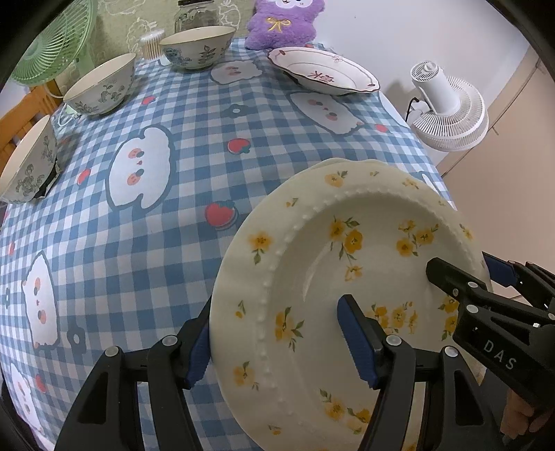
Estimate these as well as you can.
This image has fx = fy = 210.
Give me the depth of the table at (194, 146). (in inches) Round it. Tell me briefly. Roughly 7 inches from the viewpoint.
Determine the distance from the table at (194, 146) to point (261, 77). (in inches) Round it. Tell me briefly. 6 inches or so.
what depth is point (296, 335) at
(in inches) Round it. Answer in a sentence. It's 4 inches away.
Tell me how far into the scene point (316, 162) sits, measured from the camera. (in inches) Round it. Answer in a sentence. Its depth is about 7 inches.
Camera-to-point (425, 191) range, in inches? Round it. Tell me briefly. Roughly 5 inches from the viewpoint.
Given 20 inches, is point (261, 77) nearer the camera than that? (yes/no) yes
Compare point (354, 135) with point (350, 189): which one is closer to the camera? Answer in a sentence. Point (350, 189) sits closer.
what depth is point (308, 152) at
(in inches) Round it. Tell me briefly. 8 inches.
